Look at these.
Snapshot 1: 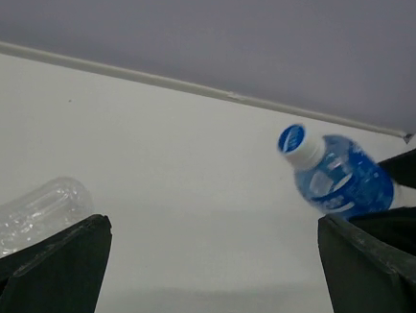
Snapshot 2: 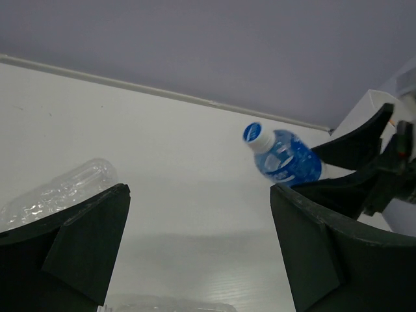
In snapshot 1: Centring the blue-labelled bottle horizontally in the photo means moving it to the left.
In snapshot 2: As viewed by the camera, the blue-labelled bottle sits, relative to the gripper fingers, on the right.
